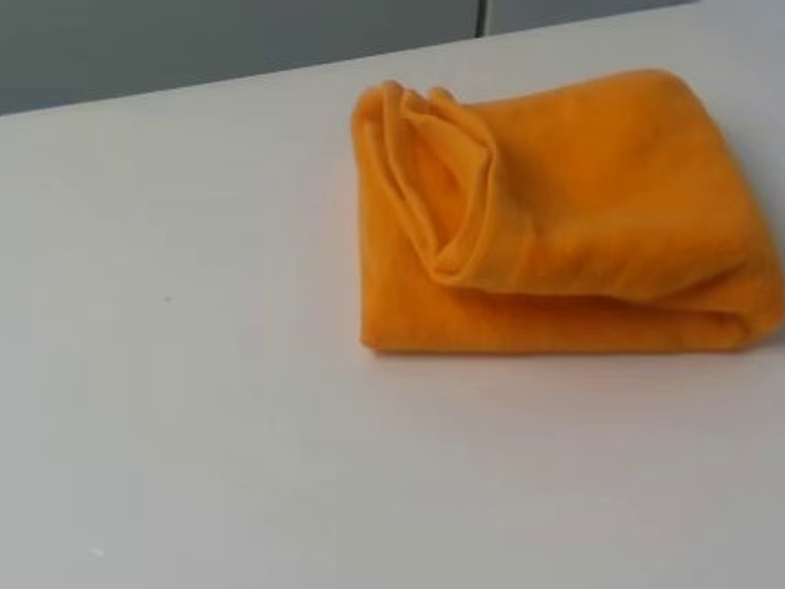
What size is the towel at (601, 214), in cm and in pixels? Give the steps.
True size: about 17.4 cm
Endpoints: (360, 225), (758, 207)
Size in pixels = sqrt((758 - 360)^2 + (225 - 207)^2) = 398 px
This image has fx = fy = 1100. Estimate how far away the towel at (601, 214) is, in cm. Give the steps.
Distance from the camera = focal length * true size / size in pixels = 1100 * 17.4 / 398 = 48.1 cm
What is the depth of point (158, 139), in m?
0.633
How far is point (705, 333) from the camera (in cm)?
49.5
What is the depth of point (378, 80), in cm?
66.6
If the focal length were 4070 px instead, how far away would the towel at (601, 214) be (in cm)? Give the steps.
Distance from the camera = focal length * true size / size in pixels = 4070 * 17.4 / 398 = 177.9 cm
